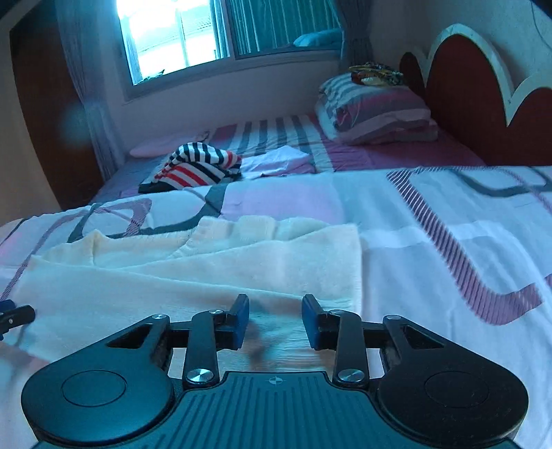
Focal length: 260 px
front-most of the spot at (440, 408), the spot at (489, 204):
spot at (440, 408)
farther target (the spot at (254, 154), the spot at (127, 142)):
spot at (127, 142)
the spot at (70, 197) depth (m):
1.840
